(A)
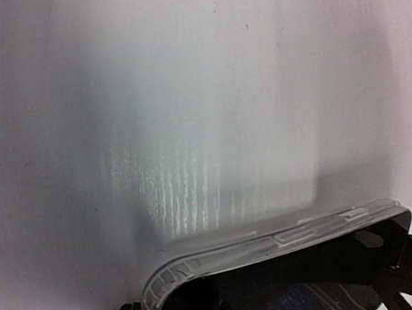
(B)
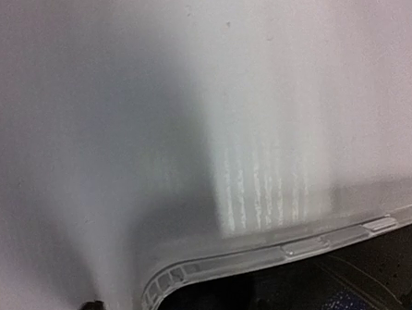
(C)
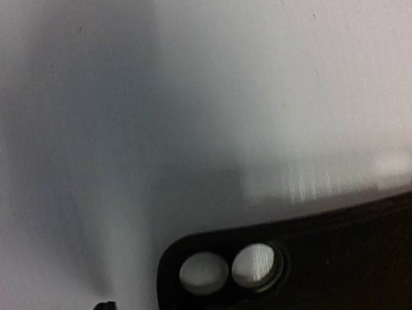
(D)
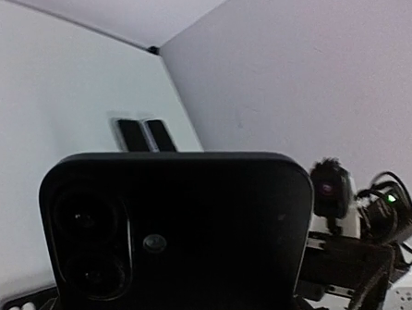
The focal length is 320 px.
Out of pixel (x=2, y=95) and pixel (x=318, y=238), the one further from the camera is pixel (x=2, y=95).
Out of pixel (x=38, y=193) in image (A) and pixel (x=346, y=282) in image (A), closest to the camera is pixel (x=38, y=193) in image (A).
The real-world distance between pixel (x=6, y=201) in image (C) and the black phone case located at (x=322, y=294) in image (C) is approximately 11.8cm.
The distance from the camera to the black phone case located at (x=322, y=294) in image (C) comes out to 10.4cm.
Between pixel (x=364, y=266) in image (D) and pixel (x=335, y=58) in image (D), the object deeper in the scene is pixel (x=335, y=58) in image (D).
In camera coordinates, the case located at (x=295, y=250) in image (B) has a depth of 10.9cm.
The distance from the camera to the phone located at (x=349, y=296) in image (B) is 11.8cm.
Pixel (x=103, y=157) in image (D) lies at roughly 7.4cm from the camera.
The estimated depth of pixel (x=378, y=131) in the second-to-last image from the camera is 10.9cm.
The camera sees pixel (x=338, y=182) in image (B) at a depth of 11.5cm.
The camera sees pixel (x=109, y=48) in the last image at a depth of 63.4cm.
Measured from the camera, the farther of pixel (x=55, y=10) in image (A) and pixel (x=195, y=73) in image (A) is pixel (x=195, y=73) in image (A).
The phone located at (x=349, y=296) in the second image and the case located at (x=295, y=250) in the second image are 4.1cm apart.
